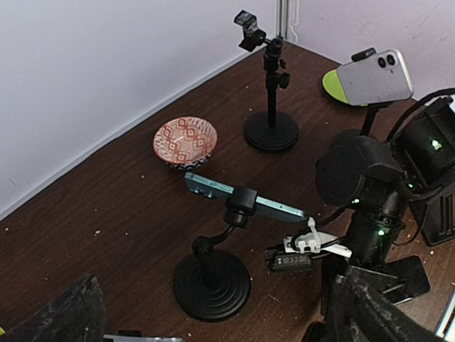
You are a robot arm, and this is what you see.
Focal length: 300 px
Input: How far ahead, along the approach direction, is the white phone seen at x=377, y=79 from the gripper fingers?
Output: 32.8 centimeters
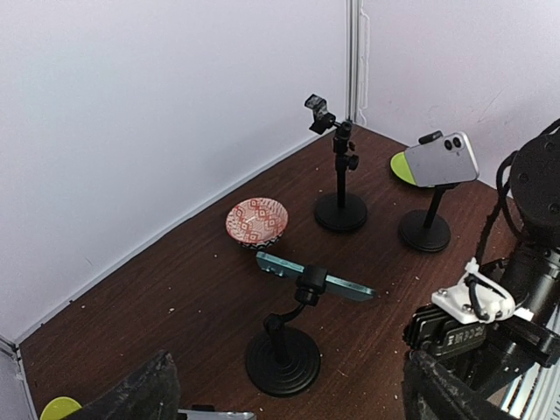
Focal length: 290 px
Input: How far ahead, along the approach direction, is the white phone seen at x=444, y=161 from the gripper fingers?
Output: 32.8 centimeters
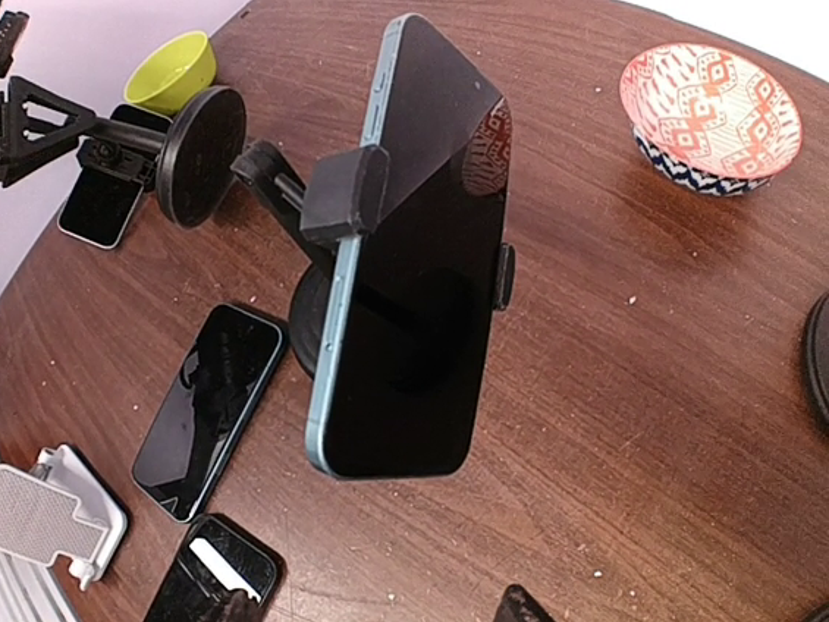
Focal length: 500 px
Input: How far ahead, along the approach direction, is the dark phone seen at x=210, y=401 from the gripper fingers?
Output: 21.9 centimeters
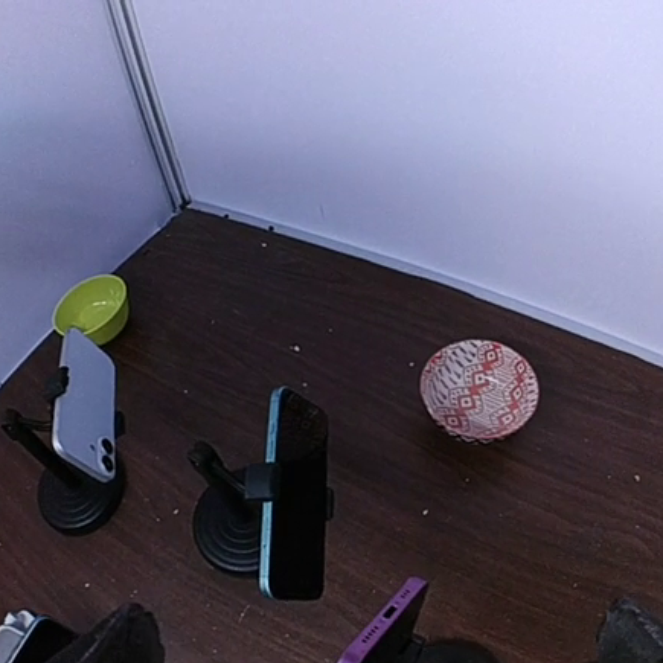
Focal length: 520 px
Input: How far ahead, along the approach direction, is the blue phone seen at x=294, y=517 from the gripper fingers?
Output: 20.4 centimeters
